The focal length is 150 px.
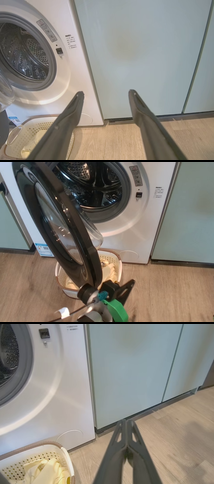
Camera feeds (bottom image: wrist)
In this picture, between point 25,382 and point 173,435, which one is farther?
point 173,435

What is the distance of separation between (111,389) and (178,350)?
1.199 ft

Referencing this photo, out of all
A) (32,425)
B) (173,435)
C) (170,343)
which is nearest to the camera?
(32,425)

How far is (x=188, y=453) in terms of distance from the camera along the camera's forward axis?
0.631 m

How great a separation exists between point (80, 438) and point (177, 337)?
0.591 meters

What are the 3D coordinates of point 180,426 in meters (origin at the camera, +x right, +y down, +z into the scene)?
(0.414, 0.131, 0.772)

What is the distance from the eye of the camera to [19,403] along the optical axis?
0.437 metres

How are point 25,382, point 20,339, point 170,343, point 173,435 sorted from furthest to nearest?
point 173,435, point 170,343, point 25,382, point 20,339

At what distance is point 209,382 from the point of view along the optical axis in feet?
3.341

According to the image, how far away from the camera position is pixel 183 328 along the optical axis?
552 mm

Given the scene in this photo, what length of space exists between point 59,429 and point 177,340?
59.5 cm

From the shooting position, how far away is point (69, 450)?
663 mm

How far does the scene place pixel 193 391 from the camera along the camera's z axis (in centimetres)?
101.8

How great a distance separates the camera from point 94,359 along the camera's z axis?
445mm

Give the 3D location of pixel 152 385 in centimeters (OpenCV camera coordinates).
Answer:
(21.3, -8.8, 66.8)

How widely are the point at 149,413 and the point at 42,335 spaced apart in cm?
68.6

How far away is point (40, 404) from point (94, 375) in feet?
0.599

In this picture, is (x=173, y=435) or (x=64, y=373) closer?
(x=64, y=373)

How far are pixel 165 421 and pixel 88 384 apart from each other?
53.8 centimetres

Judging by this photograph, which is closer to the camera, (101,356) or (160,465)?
(101,356)

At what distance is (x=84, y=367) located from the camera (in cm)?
44.6

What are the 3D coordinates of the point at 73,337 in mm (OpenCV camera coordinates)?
(-85, -169, 382)

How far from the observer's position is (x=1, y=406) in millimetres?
422
